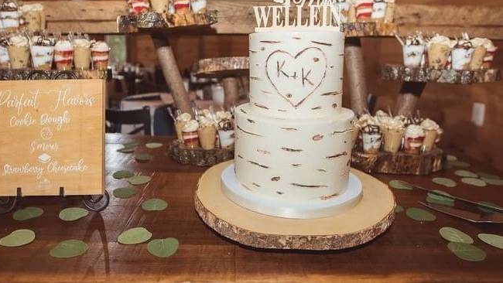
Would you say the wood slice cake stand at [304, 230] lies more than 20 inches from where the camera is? Yes
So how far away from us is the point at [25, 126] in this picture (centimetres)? 79.6 centimetres
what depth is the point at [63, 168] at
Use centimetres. 79.2 centimetres
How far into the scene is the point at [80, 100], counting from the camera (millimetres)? 793 millimetres
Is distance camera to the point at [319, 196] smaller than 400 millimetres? No
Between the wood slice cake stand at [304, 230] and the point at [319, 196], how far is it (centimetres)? 8.8 centimetres
